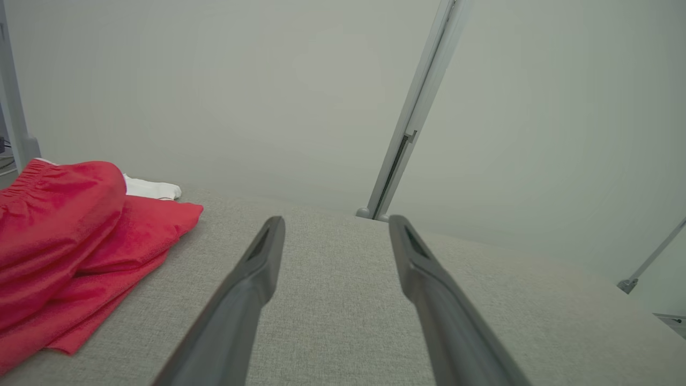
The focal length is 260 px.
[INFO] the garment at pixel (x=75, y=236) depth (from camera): 7.2 inches
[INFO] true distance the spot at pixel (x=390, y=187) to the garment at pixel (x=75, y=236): 27.4 inches
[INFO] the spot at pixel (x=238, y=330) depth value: 2.5 inches
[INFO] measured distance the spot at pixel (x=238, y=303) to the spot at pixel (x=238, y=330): 0.3 inches
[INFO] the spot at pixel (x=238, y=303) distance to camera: 2.7 inches
